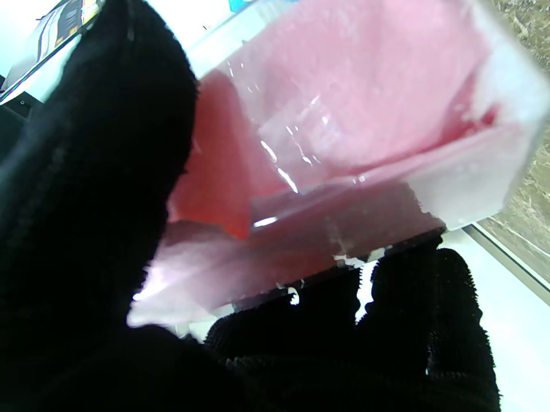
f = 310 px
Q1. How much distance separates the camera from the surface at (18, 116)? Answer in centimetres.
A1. 288.4 cm.

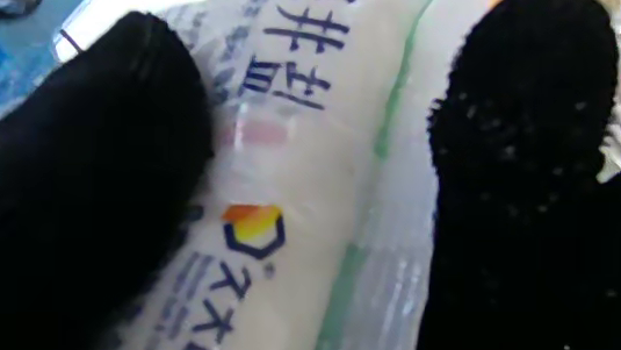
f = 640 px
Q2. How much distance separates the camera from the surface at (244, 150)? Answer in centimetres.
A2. 7.9 cm.

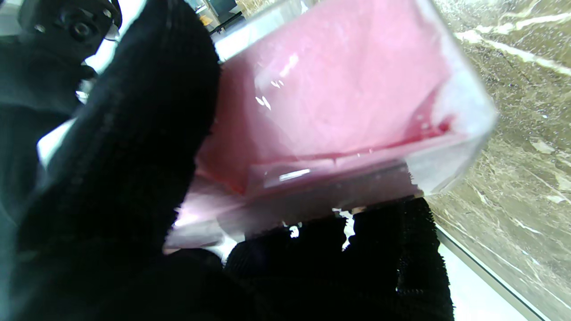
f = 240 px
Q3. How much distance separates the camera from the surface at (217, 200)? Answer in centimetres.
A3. 8.2 cm.

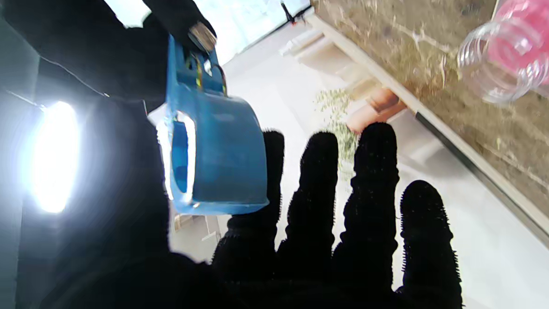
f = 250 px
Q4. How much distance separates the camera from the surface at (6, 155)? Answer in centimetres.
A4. 179.6 cm.

